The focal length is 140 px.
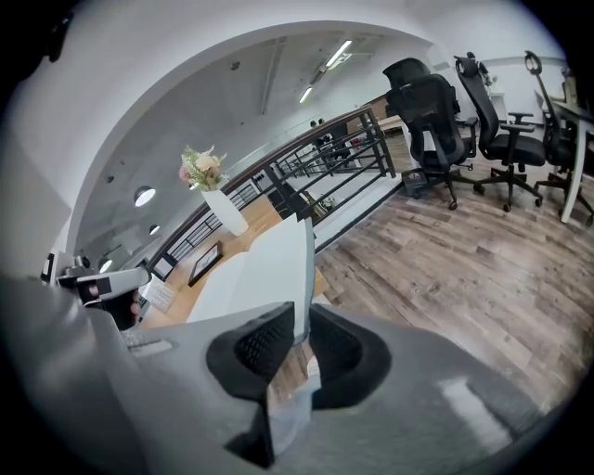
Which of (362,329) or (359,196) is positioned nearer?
(362,329)

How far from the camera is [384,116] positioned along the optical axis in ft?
11.541

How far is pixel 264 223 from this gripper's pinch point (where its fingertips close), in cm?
36.8

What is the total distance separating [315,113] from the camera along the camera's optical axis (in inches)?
203.44

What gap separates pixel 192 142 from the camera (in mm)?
3381

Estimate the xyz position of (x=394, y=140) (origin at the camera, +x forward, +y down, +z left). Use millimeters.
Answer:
(3098, -2637, -2684)

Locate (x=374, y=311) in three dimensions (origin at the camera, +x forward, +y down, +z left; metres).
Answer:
(0.707, 0.456, -0.436)

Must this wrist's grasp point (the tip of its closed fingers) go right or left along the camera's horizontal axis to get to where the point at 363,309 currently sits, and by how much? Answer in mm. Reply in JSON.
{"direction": "right", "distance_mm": 392}

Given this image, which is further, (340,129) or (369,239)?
(340,129)

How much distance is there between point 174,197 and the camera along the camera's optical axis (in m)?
4.345

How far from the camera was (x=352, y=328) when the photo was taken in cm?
6.4

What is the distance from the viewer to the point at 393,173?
58.23 inches

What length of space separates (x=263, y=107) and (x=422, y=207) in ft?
20.372

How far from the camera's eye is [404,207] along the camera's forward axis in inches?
46.87

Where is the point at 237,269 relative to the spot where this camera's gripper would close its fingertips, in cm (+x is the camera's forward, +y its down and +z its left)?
(14.4, 1.6, 11.3)

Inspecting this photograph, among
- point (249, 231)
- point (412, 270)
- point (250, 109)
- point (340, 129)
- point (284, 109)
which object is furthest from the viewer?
point (284, 109)

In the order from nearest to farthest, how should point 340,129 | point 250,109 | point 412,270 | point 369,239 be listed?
point 412,270, point 369,239, point 340,129, point 250,109

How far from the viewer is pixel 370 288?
82.7 centimetres

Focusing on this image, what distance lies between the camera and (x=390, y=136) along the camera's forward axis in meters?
3.579

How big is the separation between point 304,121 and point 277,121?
1.344 m

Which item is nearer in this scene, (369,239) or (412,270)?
(412,270)

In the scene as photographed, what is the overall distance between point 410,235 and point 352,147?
162.2 centimetres

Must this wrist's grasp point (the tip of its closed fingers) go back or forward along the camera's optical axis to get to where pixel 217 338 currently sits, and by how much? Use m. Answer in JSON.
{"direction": "back", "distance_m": 0.057}

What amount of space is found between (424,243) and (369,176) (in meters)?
1.282

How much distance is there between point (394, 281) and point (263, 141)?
6543mm

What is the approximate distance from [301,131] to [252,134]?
7.310ft

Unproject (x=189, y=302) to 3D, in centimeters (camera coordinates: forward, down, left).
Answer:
(29.6, 18.5, 29.4)
